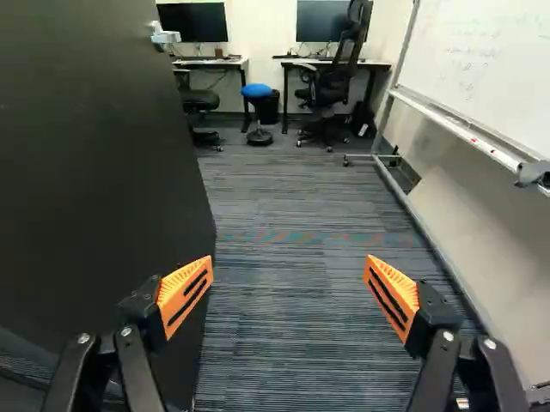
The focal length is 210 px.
Q: how far between pixel x=210, y=195 and pixel x=458, y=66
(Unit: meters) Just the number.
A: 1.72
Q: Estimate how far pixel x=386, y=233 lies from pixel x=357, y=233 in the physical scene. (Unit: meters) Just the number.
A: 0.20
Q: depth of pixel x=258, y=70
(Unit: meters) Just the number.
A: 2.77
Q: Depth reading at pixel x=386, y=233 (meters)? Just the number.
A: 1.37
